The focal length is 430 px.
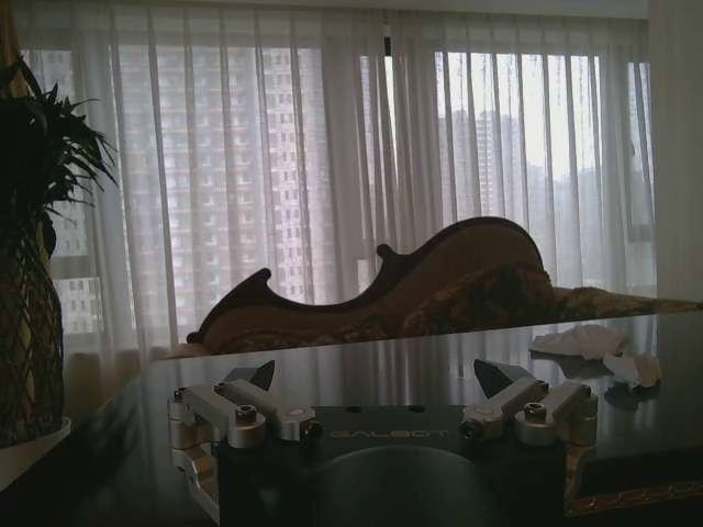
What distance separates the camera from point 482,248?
201.8cm

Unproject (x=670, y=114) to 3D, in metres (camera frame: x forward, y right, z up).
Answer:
(2.215, 1.647, 0.795)

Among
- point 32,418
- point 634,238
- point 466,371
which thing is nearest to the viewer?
point 466,371

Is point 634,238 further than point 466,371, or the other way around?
point 634,238

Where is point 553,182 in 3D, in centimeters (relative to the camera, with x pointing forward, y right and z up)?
(278.5, 129.9, 55.4)

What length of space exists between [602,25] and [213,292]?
3.010 m

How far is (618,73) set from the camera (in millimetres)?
2857

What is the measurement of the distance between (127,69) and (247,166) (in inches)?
31.74

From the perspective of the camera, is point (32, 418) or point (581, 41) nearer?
point (32, 418)

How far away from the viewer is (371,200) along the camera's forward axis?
2578 mm

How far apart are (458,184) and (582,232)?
3.013ft

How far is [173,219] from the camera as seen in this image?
237.3 cm

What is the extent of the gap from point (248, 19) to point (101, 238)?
1.469 meters

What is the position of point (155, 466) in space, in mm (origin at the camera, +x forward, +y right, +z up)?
(337, -155, -156)

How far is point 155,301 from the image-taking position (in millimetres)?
2372

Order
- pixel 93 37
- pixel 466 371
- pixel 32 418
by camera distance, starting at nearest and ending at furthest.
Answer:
pixel 466 371 → pixel 32 418 → pixel 93 37

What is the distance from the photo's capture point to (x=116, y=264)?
2.353 meters

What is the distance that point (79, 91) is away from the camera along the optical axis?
90.30 inches

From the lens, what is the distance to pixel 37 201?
1651 millimetres

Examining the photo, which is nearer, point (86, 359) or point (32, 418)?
point (32, 418)

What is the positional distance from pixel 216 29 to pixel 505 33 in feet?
5.767

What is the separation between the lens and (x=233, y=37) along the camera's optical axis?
2.401 meters

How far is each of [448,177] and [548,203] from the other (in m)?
0.700
